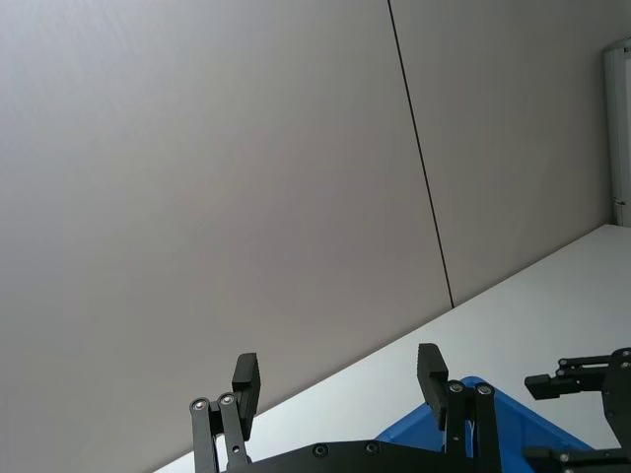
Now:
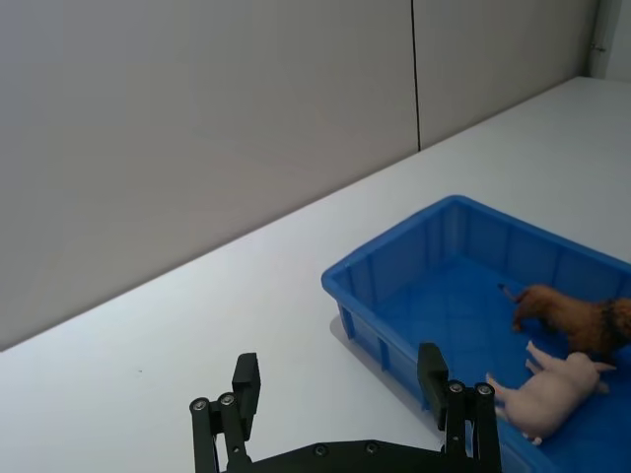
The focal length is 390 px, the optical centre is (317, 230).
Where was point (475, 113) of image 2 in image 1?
[504, 268]
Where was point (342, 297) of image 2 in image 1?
out of view
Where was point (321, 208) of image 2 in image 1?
[360, 369]
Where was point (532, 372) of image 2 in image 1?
out of view
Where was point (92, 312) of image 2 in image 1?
out of view
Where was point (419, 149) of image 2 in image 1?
[452, 305]
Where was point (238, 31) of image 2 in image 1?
[285, 234]
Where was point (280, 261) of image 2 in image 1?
[320, 427]
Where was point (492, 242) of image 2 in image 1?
[509, 426]
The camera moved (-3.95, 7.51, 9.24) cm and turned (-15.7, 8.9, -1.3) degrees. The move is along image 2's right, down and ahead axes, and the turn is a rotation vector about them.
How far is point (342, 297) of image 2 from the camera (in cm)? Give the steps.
Match in image 1: out of view, so can't triangulate
Depth ≈ 29.7 cm
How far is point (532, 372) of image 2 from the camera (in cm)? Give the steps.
Match in image 1: out of view, so can't triangulate
Depth ≈ 29.4 cm
